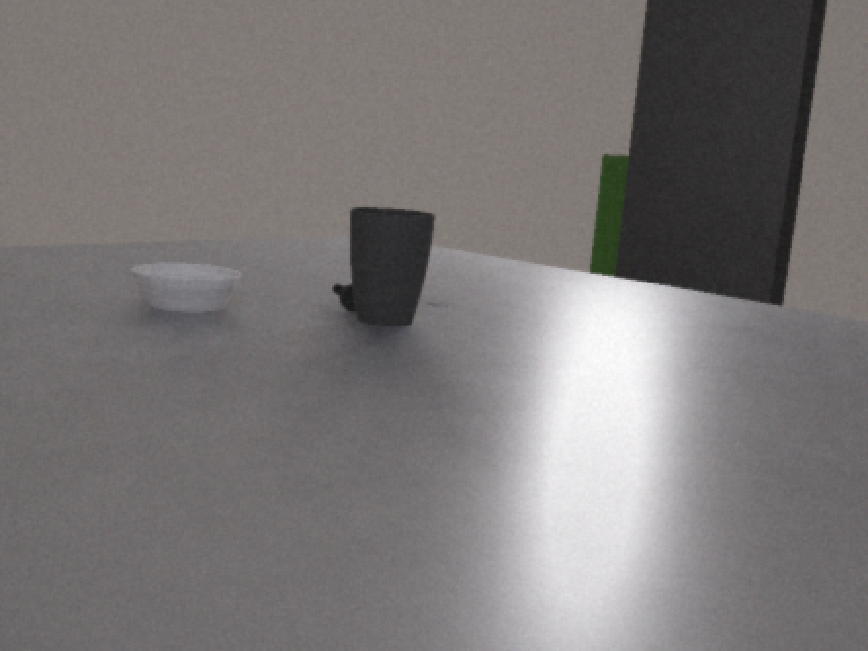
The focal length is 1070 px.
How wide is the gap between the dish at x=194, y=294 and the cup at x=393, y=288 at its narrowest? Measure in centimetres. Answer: 9 cm.
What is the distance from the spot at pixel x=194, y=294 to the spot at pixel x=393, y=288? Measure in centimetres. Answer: 16 cm.
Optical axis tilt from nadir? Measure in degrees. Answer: 80°.
